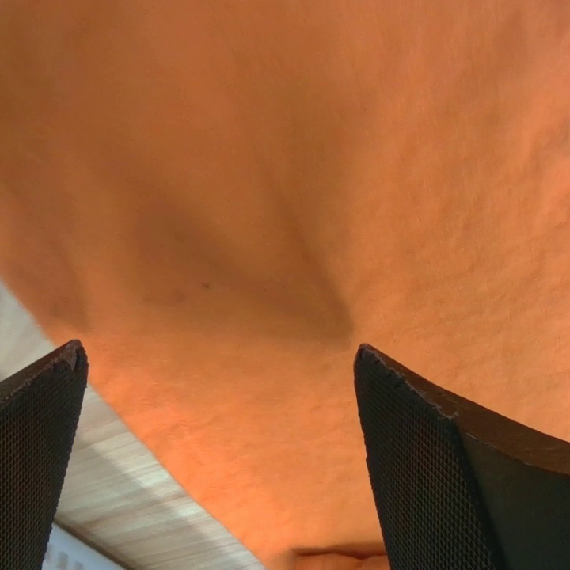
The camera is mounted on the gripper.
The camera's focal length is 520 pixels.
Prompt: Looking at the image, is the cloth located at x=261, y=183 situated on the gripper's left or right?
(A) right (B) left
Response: A

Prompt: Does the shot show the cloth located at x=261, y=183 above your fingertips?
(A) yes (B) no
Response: A

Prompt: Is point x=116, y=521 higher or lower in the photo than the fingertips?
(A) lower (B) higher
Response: A

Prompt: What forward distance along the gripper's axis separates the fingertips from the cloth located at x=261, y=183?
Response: 2.2cm

